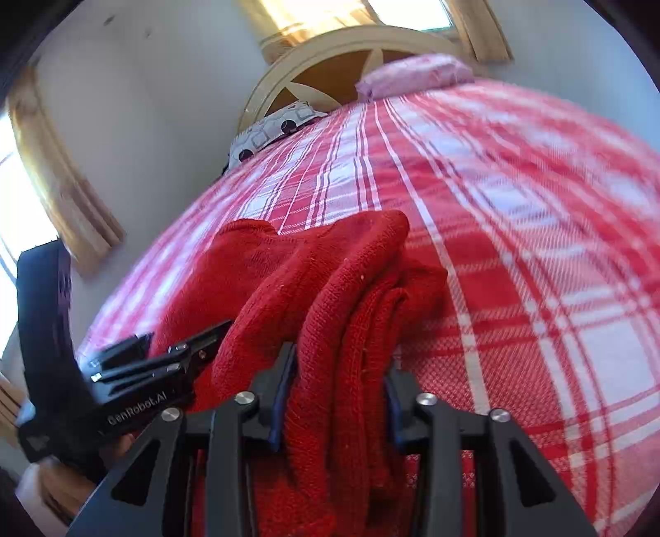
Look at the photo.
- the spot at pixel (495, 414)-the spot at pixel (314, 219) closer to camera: spot at pixel (495, 414)
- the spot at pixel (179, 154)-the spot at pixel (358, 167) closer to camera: spot at pixel (358, 167)
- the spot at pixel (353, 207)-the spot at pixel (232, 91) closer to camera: spot at pixel (353, 207)
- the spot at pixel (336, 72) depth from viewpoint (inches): 46
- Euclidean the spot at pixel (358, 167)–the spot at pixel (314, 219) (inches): 5
